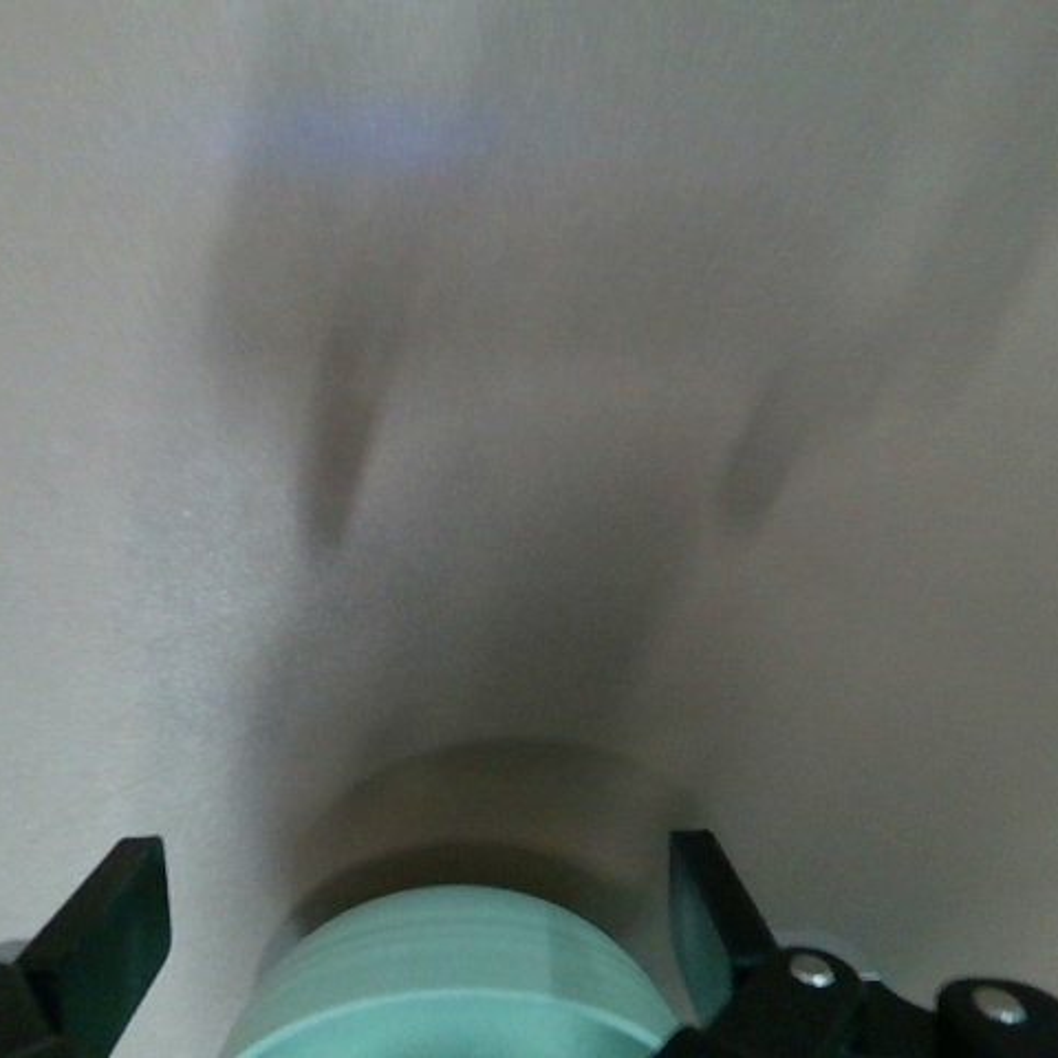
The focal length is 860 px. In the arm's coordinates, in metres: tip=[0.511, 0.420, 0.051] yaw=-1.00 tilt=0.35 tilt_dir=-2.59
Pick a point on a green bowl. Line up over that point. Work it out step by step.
Green bowl: pixel (452, 970)
Going straight down, the gripper lands at: (433, 680)
Gap right in the image ≈ 0.005 m
Gap up in the image ≈ -0.033 m
Image right, in the arm's axes = (cos(yaw), sin(yaw)) = (cos(-1.00), sin(-1.00)) = (0.540, -0.841)
Image up, in the arm's axes = (-sin(yaw), cos(yaw)) = (0.841, 0.540)
Move = gap right × image right + gap up × image up = 0.005 × (0.540, -0.841) + (-0.033) × (0.841, 0.540) = (-0.025, -0.022) m
Goal = tip + move = (0.511, 0.420) + (-0.025, -0.022) = (0.486, 0.398) m
Length of the move = √((-0.025)² + (-0.022)²) = 0.033 m
Lined up before the move (within 0.02 m)? 0.033 ≥ 0.02, so no
